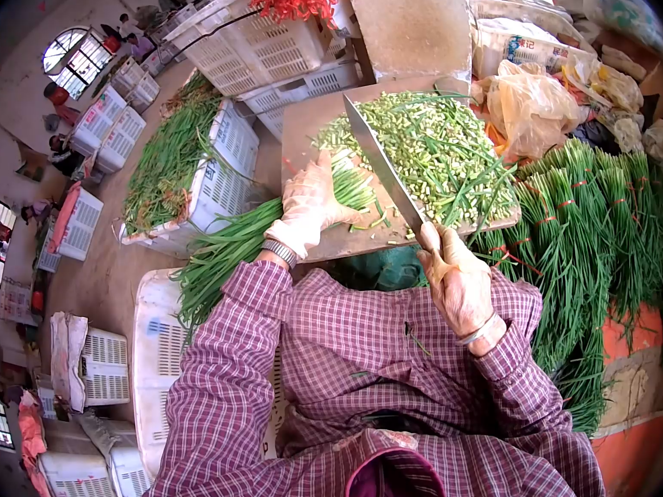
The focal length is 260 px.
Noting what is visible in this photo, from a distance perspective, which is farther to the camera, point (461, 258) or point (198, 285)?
point (198, 285)

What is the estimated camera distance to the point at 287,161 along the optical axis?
53.1cm

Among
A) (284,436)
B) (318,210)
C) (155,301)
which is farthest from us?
(155,301)

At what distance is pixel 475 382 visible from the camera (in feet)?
0.997

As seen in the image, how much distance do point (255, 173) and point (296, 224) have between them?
89.7 centimetres

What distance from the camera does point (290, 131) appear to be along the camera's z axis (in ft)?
1.891

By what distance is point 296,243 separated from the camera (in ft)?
1.063

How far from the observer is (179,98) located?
106.7cm

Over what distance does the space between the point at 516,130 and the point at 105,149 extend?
9.397 feet

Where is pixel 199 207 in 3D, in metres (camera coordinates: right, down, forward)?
(-0.406, -0.128, 0.736)

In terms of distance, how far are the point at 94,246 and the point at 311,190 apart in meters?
2.324

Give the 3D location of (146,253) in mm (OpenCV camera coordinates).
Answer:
(-1022, 27, 1201)

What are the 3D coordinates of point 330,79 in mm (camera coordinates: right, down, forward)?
(-3, -588, 781)

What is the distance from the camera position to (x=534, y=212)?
0.535 metres

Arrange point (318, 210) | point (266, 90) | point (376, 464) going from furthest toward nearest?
1. point (266, 90)
2. point (318, 210)
3. point (376, 464)

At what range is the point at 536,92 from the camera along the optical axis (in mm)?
513

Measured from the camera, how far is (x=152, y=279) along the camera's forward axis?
0.642 m

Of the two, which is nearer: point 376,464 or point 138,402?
point 376,464

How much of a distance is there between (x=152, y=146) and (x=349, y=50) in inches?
35.06

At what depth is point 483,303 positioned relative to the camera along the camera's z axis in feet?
0.821

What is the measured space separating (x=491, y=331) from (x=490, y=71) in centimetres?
122.7

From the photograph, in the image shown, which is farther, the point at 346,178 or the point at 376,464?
the point at 346,178

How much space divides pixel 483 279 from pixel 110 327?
183.2cm
